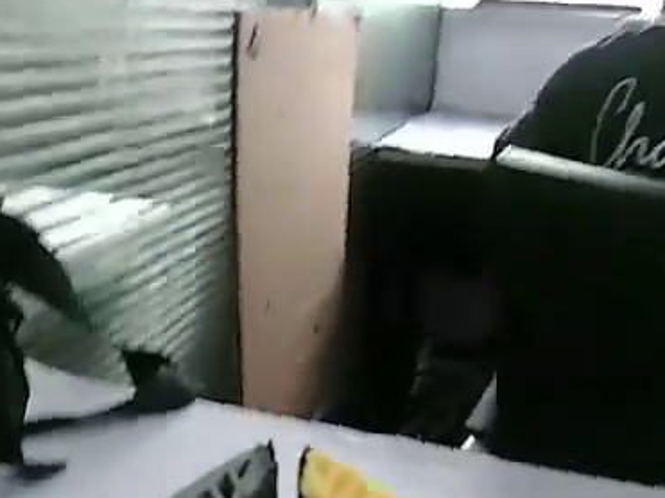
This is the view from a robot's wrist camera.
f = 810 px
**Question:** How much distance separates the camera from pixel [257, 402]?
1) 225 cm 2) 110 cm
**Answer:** 2

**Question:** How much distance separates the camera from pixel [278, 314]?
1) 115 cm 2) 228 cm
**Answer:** 1

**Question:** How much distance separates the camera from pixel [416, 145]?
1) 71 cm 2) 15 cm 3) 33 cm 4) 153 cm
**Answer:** 4

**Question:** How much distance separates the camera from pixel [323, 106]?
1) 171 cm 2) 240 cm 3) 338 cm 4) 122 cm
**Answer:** 4

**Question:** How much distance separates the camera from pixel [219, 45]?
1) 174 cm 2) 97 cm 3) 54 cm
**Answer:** 2

